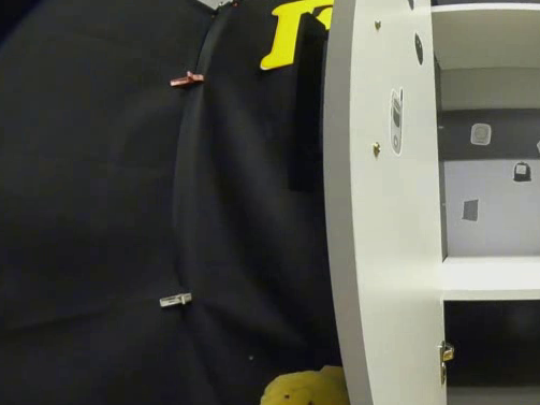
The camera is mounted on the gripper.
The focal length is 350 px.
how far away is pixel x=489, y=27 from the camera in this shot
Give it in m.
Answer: 0.404 m
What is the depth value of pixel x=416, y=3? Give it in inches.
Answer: 11.6 in
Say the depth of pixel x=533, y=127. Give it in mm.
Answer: 499 mm
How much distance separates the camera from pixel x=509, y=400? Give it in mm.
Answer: 310 mm
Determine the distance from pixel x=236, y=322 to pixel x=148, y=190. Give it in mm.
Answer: 485 mm
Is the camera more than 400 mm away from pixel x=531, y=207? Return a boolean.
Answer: true
